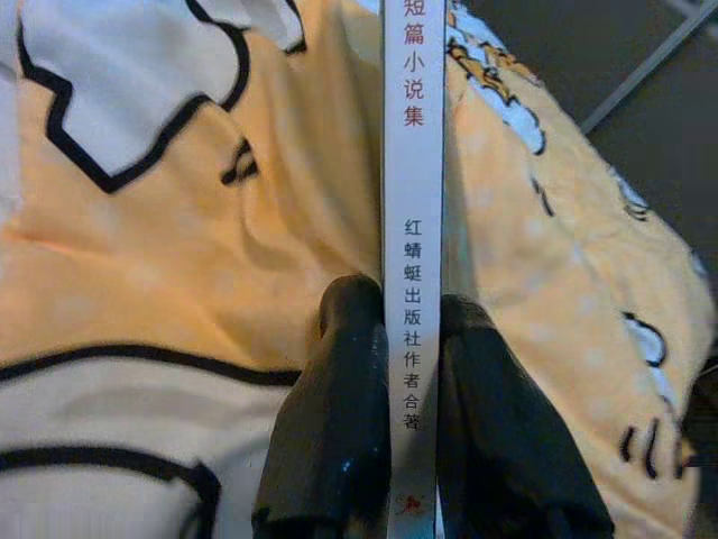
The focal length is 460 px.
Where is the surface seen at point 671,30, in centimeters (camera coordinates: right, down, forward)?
(69.8, -54.9, 102.6)

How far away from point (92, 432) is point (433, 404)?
0.095 m

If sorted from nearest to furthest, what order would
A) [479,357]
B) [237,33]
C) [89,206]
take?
[479,357], [89,206], [237,33]

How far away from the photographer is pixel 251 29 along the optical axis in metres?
0.192

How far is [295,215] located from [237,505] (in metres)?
0.092

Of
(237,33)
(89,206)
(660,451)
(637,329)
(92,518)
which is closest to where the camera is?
(92,518)

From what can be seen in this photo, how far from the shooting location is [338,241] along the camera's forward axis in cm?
15.7

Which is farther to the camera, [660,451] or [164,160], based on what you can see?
[660,451]

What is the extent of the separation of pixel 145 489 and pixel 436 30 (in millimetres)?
128

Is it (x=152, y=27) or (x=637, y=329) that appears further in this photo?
(x=637, y=329)

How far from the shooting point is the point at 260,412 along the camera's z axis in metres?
0.144

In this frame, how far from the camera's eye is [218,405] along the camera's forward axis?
13.9 cm

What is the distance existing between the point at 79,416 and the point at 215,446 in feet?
0.122

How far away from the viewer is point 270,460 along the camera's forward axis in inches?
2.45

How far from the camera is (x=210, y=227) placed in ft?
0.491

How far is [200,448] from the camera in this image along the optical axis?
0.131 m

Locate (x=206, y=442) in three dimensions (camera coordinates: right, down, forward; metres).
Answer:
(-0.046, 0.050, 0.133)

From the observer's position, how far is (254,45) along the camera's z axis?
0.187m

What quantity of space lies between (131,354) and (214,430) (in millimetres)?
34

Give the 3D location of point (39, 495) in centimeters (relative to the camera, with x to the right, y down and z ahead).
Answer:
(-7.8, 5.3, 10.9)

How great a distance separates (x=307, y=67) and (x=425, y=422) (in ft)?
0.544

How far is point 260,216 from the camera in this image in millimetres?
156

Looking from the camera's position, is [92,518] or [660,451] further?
[660,451]
